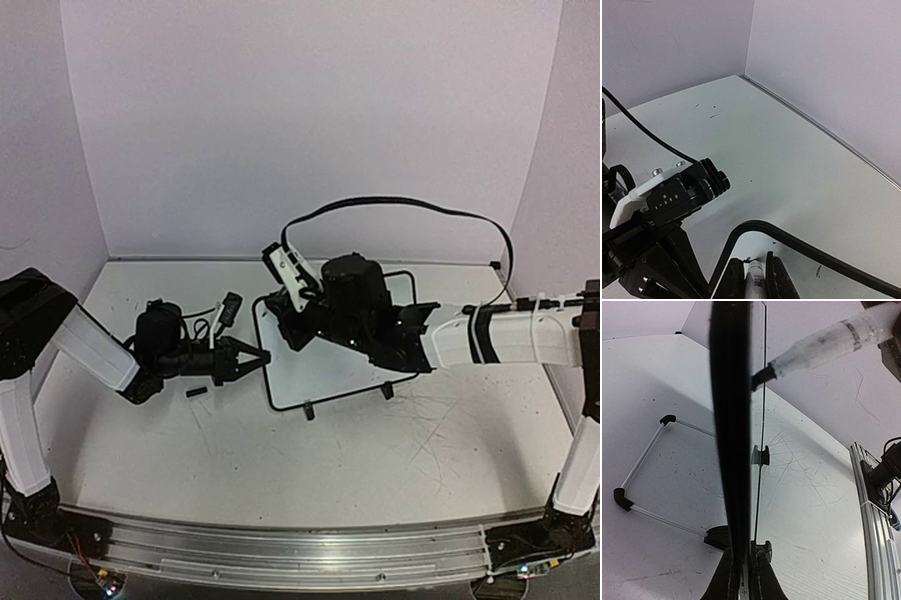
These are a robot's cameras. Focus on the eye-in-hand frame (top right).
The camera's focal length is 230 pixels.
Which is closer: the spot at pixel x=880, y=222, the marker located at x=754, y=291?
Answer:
The marker located at x=754, y=291
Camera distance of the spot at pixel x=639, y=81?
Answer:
~20.7 in
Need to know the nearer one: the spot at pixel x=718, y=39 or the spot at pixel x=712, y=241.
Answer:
The spot at pixel x=712, y=241
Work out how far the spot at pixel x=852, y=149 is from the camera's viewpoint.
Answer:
~21.4 in
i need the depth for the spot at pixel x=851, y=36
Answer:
~17.2 in
